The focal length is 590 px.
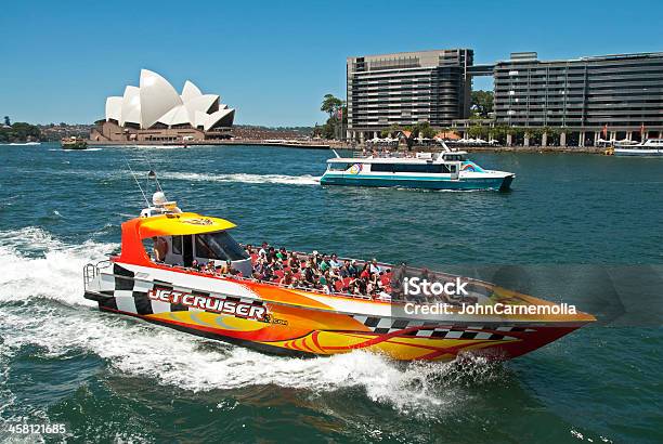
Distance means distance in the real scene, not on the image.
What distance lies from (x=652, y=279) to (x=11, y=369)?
18.4 meters

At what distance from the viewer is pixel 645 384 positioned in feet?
42.4

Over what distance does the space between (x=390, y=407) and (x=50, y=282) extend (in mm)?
13526

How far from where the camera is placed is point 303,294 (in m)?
13.0

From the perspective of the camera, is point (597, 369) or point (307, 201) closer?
point (597, 369)

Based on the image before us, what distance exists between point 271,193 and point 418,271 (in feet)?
127

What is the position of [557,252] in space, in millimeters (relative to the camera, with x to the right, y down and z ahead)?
(10173, 1391, 26625)

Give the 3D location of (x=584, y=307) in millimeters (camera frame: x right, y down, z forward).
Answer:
(5466, 1838, 12773)

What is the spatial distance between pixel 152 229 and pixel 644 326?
13413mm

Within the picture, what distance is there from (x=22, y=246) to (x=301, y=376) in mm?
18711

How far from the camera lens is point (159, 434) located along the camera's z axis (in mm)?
10906

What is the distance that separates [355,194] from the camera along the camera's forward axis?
5206 cm

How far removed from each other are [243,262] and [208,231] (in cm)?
122

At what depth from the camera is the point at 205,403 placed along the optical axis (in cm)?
1200

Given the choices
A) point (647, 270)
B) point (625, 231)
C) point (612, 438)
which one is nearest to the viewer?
point (612, 438)

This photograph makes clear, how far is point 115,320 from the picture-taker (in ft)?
53.7

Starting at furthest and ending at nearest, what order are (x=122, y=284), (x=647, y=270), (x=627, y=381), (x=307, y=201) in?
(x=307, y=201) > (x=647, y=270) > (x=122, y=284) > (x=627, y=381)

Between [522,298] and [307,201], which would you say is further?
[307,201]

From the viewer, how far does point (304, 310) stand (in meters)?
12.9

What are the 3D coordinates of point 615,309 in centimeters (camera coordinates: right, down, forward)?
(708, 217, 1473)

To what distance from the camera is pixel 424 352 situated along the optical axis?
40.5 feet

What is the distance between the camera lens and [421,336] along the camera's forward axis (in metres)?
12.2

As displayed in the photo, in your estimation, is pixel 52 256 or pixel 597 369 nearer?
pixel 597 369
